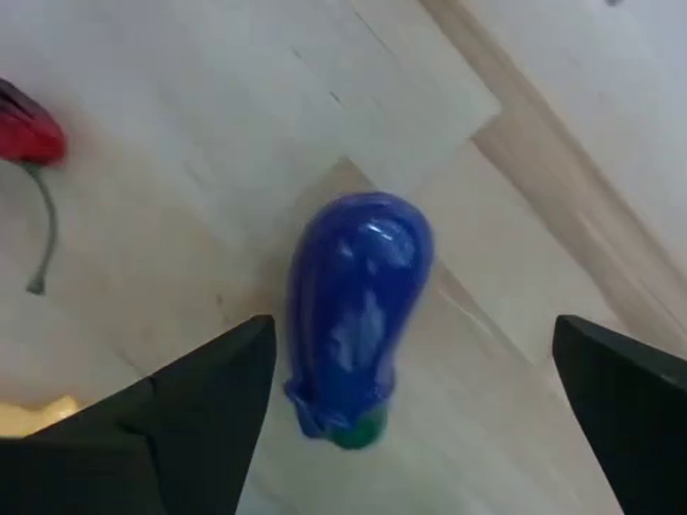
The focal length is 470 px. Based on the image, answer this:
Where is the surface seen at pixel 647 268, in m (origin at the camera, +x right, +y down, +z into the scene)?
(0.097, 0.003, 0.140)

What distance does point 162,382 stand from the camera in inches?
2.87

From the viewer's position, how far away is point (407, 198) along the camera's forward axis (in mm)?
137

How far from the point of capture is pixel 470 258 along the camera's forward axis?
139mm

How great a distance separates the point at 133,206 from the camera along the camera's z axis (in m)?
0.136

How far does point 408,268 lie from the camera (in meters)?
0.116

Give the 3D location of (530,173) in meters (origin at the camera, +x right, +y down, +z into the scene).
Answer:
(0.056, -0.025, 0.136)

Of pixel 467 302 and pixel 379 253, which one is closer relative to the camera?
pixel 379 253

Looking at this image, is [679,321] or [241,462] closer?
[241,462]

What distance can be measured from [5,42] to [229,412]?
0.119 meters

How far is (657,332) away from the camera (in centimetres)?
14.3

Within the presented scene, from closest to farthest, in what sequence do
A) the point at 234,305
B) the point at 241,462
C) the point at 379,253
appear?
the point at 241,462 → the point at 379,253 → the point at 234,305

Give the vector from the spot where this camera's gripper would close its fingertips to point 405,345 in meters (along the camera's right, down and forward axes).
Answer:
(-0.001, 0.009, 0.035)

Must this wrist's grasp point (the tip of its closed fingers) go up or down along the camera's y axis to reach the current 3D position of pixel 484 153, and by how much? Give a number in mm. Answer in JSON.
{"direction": "up", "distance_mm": 49}

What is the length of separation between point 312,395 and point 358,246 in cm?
4.1

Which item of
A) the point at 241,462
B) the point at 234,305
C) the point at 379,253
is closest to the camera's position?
the point at 241,462

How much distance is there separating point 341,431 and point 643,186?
0.382 ft

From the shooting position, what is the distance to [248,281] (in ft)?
0.456

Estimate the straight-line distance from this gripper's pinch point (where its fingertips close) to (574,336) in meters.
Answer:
0.032

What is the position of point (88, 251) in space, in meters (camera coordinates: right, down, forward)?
(-0.072, -0.002, 0.137)

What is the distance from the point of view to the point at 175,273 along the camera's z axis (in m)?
0.138

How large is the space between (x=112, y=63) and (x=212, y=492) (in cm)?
11.3

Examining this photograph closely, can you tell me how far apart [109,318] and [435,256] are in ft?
0.317

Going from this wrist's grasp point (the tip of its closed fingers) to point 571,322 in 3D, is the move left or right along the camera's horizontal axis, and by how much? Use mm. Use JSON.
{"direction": "right", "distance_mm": 31}

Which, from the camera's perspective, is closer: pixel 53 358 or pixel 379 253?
pixel 379 253

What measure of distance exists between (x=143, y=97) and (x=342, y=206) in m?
0.064

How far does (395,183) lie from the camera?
0.446 feet
